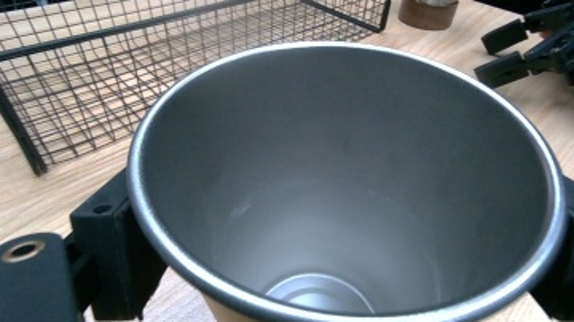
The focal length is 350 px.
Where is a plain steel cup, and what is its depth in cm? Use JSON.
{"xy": [345, 185], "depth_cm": 12.8}
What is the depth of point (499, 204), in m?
0.079
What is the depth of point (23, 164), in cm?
22.5
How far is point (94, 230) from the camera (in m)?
0.064
